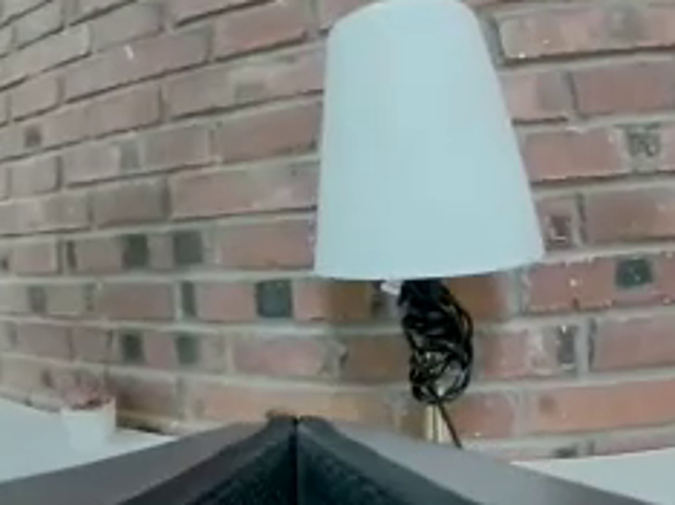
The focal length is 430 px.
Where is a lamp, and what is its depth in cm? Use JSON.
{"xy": [425, 142], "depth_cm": 24.2}
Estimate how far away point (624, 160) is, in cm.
33.9
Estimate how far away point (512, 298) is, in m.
0.370
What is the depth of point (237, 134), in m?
0.468
